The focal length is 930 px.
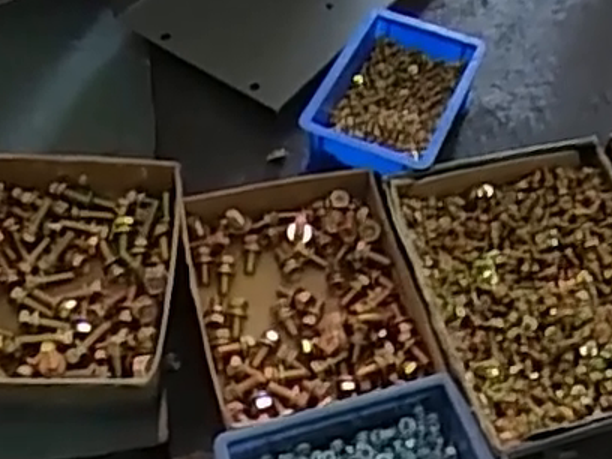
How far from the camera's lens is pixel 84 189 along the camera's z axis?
65.0 cm

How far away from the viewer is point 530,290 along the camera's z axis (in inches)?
24.36

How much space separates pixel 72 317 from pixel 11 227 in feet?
0.276

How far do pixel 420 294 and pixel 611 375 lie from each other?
132mm

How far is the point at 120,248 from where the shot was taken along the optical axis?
633 mm

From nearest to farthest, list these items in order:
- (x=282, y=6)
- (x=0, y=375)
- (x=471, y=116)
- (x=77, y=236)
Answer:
(x=0, y=375) → (x=77, y=236) → (x=471, y=116) → (x=282, y=6)

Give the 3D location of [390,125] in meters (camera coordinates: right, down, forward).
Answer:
(0.063, -0.077, 0.685)

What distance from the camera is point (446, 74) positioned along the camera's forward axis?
71.2 centimetres

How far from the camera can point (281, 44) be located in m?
0.878

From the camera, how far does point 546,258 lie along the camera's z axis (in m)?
0.630

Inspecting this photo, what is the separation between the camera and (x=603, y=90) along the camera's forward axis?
76.9cm

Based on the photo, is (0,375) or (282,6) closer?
(0,375)

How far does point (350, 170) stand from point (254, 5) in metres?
0.273

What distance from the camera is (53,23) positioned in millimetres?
784

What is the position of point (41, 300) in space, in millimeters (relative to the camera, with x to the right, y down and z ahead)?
(-167, 45, 606)

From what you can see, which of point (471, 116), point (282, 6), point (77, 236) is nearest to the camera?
point (77, 236)

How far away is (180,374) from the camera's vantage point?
603 millimetres

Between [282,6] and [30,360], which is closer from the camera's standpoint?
[30,360]

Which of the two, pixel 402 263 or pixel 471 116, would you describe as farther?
pixel 471 116

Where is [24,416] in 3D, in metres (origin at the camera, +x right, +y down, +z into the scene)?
(-0.168, 0.112, 0.575)

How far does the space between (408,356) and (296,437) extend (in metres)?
0.090

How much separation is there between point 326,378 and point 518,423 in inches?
4.79

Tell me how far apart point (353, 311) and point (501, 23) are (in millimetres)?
341
